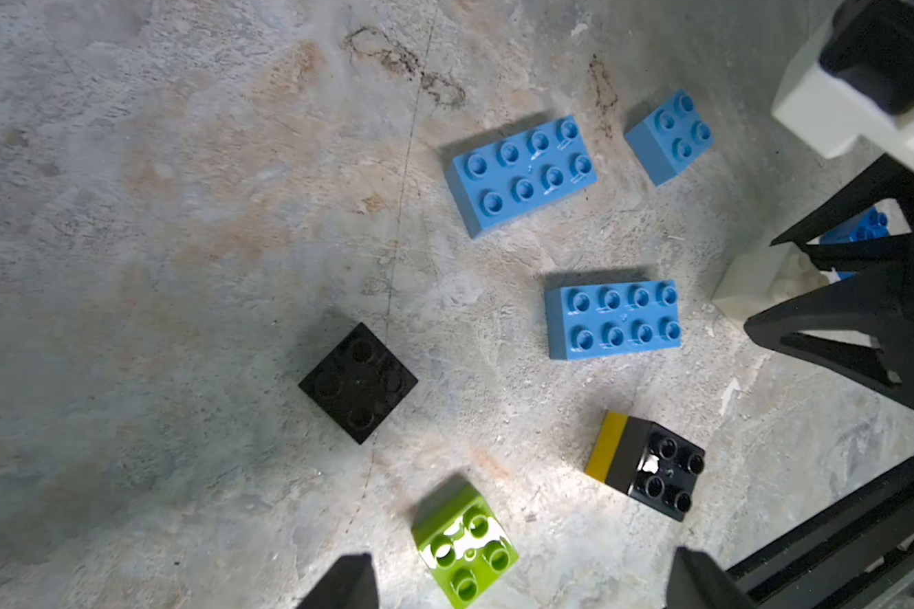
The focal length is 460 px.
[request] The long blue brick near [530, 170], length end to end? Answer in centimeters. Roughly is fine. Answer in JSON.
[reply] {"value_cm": 7}
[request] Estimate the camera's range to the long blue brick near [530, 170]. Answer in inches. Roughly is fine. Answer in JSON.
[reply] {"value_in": 8}
